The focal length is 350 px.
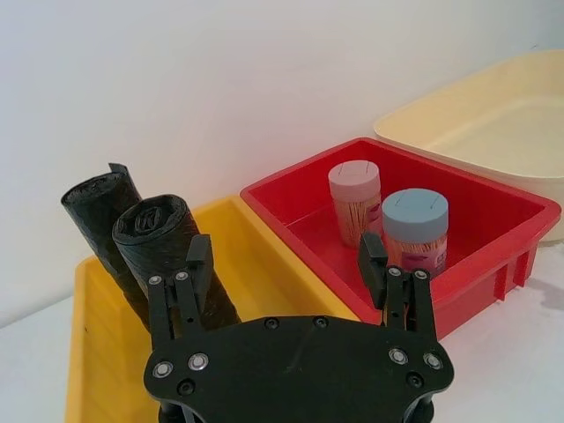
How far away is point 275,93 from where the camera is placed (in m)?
0.441

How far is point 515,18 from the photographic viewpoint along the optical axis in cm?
60.2

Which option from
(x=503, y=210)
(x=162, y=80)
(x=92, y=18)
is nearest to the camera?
(x=503, y=210)

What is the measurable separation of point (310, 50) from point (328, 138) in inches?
4.85

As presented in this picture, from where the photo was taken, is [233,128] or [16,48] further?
[233,128]

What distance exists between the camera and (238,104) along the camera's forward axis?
1.384ft

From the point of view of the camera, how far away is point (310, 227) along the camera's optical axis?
1.339 feet

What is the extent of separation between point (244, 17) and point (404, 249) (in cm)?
30.7

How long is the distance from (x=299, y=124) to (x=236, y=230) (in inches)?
7.31

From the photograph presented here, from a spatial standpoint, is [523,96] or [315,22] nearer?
[315,22]

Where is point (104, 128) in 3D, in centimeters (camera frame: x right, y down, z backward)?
(-18.5, -8.1, -35.7)

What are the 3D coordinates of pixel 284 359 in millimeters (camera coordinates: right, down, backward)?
(0, 47, -106)

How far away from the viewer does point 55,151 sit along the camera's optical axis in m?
0.342

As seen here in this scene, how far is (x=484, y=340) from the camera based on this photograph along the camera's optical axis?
25.2 cm

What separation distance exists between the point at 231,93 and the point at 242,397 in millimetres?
372

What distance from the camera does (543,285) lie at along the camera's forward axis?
29.0 cm

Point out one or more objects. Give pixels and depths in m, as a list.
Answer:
- garbage bag (162, 242): 0.185 m
- red bin (481, 278): 0.224 m
- white wall (264, 71): 0.424 m
- slimmer ragged roll (92, 207): 0.228 m
- white table (529, 369): 0.233 m

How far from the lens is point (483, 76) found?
56.8cm
